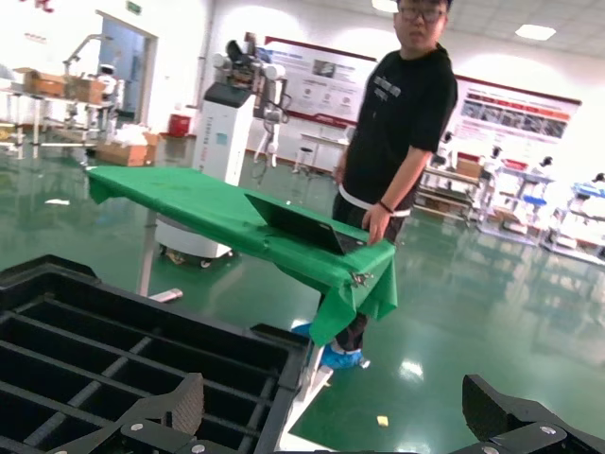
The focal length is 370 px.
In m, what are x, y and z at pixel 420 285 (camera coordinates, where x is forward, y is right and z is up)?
(3.166, 0.988, -0.478)

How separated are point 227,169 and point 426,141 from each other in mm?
1440

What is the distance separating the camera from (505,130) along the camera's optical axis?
6225mm

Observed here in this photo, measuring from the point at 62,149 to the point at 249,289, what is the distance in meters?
3.880

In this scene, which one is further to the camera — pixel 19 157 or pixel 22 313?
pixel 19 157

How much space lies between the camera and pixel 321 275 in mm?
1049

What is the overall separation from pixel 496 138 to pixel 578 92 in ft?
4.289

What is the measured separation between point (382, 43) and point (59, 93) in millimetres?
5117

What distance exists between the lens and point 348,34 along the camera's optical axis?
6620 mm

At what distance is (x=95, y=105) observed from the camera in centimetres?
445.3

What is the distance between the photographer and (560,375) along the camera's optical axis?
222.4 centimetres

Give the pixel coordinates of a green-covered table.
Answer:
(237,218)

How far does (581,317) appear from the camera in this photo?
3305 millimetres

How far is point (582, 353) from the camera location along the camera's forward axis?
260.5cm

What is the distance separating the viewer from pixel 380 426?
1.494 metres

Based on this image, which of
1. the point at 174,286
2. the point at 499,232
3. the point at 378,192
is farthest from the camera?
the point at 499,232

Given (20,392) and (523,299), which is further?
(523,299)

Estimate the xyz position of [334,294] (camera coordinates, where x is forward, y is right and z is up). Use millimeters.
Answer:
(1053, 84, -185)
